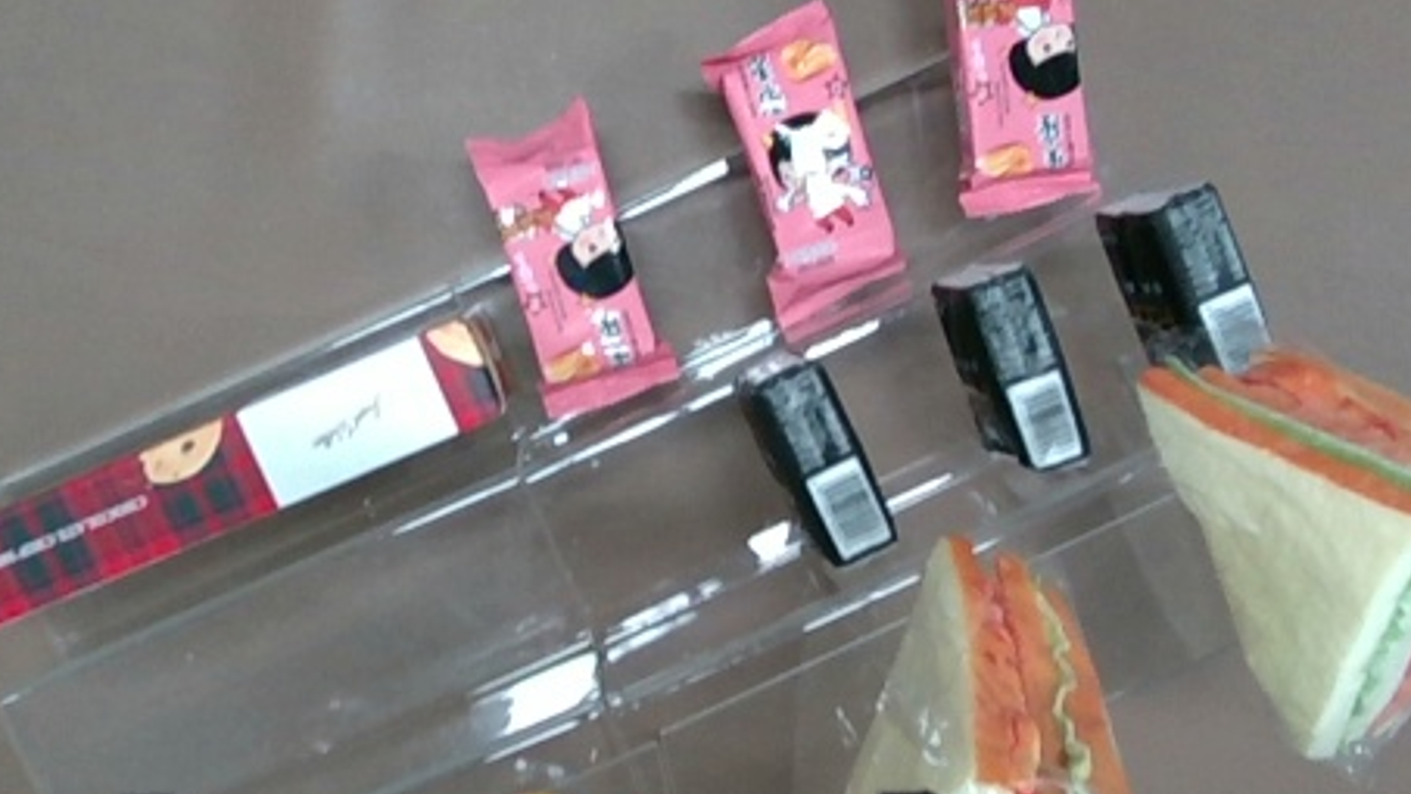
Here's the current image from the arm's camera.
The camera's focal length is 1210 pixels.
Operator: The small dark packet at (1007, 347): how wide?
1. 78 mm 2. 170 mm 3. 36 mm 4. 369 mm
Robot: 3. 36 mm
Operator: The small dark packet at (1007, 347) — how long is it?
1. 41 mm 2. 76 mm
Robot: 2. 76 mm
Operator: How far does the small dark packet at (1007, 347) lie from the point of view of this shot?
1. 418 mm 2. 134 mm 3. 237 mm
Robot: 1. 418 mm
